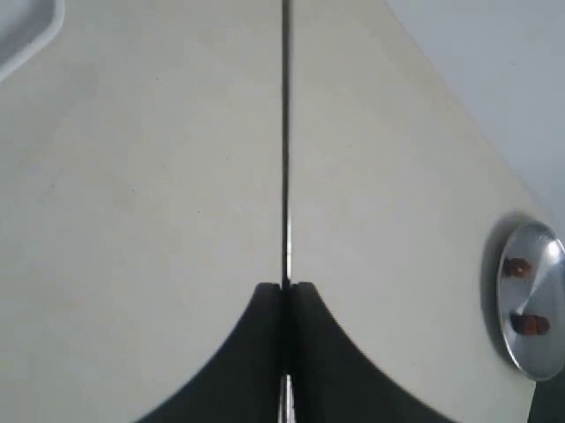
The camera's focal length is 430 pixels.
1. Depth of the point at (x=417, y=289) from the viewer? Give it in m. Round it.
0.45
2. Depth of the point at (x=259, y=61) from the viewer? Give it in m. Round it.
0.37
3. Depth of the point at (x=561, y=352) from the viewer? Give it in m. Round it.
0.57
4. Depth of the point at (x=71, y=178) from the viewer? Give it in m. Round it.
0.28
5. Depth of the point at (x=395, y=205) from the viewer? Give it in m. Round it.
0.44
6. Depth of the point at (x=274, y=81) from the viewer? Give it in m. Round it.
0.37
7. Tell me how far into the scene the point at (x=342, y=212) sits, measured from the camera. Give it in m. Round it.
0.40
